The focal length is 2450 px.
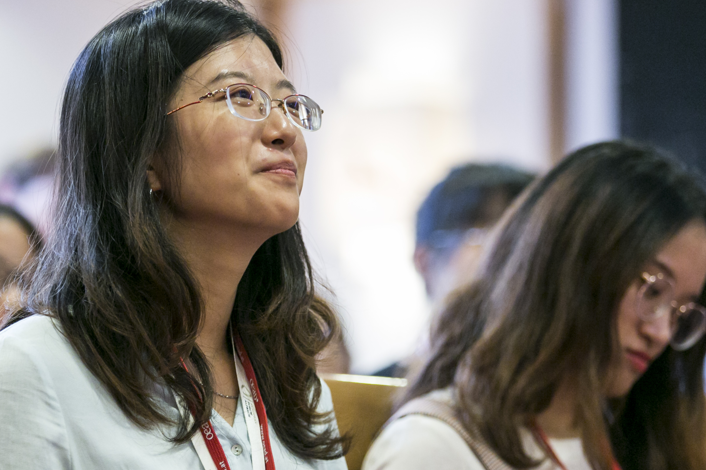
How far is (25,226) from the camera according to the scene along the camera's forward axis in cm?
555

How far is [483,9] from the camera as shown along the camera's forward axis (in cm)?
1090

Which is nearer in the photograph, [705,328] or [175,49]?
[175,49]

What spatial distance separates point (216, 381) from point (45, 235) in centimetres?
31

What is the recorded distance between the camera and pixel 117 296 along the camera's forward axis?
9.41ft

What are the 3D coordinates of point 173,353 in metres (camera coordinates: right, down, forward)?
(-0.22, 0.14, 2.95)

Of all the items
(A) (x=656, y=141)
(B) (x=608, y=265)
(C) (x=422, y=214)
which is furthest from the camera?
(A) (x=656, y=141)

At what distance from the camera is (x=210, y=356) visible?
10.6 ft

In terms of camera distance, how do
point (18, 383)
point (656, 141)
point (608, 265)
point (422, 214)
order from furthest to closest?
point (656, 141), point (422, 214), point (608, 265), point (18, 383)

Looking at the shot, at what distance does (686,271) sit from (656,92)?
20.0 feet

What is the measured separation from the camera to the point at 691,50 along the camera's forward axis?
1008 cm

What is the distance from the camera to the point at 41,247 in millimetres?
3335

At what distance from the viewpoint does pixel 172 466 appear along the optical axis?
2.85 metres

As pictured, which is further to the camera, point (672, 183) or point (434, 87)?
point (434, 87)

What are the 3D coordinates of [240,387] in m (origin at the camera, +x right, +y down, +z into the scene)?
(-0.15, 0.20, 3.24)

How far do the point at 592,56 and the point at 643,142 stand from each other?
526 cm

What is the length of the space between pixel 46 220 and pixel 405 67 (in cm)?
799

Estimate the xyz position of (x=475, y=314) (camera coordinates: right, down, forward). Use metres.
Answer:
(0.21, 0.14, 4.25)

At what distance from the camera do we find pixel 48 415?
2723 millimetres

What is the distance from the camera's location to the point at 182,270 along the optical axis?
9.69 feet

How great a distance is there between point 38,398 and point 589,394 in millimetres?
1517

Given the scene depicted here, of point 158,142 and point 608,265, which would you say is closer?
point 158,142

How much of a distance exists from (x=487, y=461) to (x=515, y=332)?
0.90 ft
